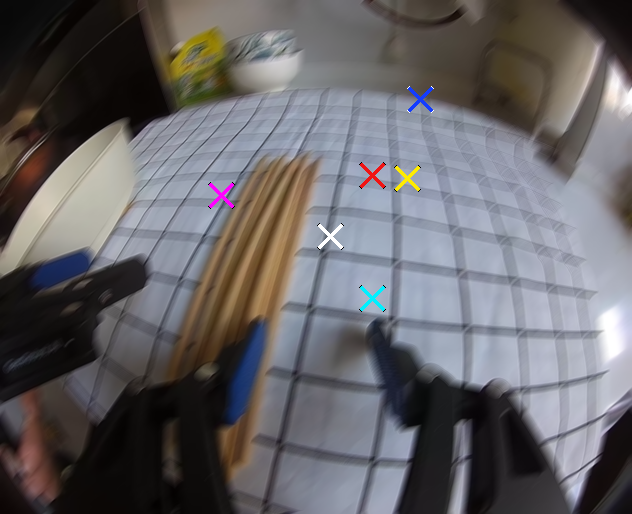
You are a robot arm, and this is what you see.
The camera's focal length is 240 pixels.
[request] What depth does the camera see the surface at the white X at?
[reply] ~0.162 m.
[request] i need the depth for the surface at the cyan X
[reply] ~0.136 m.
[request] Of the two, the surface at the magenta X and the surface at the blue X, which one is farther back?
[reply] The surface at the blue X.
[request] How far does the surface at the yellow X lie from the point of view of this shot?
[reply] ~0.192 m.
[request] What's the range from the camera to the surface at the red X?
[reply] ~0.195 m.
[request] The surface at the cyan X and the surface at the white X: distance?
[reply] ~0.052 m.
